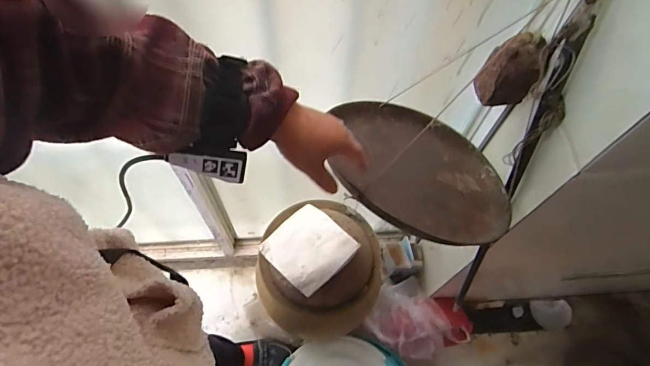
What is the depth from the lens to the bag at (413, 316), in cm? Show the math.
Opposite edges: (377, 298), (451, 335)
Real span parallel to the image plane ~ 21.2 cm
Span in the image = sqrt((451 - 377)**2 + (335 - 298)**2) = 83 px
Focal length ~ 430 px
Distance = focal length * real span / span in the image = 430 * 21.2 / 83 = 109.8 cm
